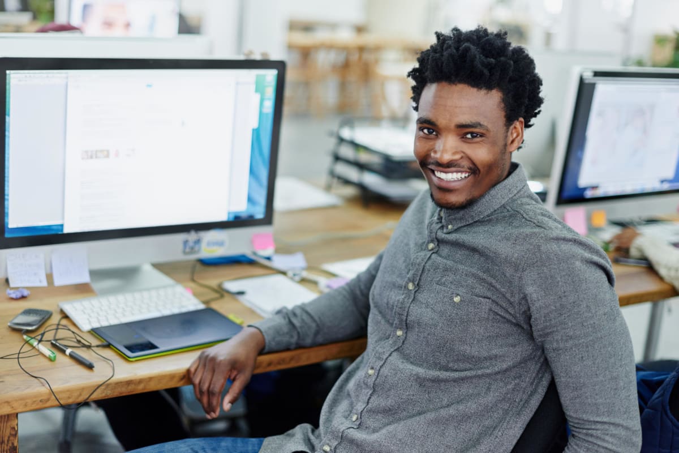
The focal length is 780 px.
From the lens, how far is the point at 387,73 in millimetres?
8359

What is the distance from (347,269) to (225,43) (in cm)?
246

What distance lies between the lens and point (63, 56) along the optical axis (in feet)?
5.06

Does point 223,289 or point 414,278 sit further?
point 223,289

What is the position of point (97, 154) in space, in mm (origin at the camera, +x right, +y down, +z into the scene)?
(-481, -143, 1559)

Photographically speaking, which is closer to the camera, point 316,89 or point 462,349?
point 462,349

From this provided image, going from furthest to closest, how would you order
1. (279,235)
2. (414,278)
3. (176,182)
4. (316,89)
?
(316,89) → (279,235) → (176,182) → (414,278)

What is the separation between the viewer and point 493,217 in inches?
49.6

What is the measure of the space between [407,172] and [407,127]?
40 cm

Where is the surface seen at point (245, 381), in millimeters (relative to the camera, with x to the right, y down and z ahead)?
(-169, 279, 1410)

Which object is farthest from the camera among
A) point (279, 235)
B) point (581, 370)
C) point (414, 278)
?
point (279, 235)

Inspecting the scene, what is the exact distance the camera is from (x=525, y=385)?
122 centimetres

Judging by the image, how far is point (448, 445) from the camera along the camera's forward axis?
1236mm

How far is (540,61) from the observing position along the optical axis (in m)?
2.39

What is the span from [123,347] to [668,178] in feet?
5.56

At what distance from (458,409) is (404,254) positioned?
0.29 meters

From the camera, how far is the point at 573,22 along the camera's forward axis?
423 cm

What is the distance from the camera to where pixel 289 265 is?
190cm

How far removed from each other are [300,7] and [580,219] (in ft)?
28.9

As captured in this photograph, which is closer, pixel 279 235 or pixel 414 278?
pixel 414 278

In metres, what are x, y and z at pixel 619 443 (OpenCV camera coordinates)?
(0.40, 0.31, 1.12)

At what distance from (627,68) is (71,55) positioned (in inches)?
55.6

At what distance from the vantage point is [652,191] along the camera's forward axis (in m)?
2.32
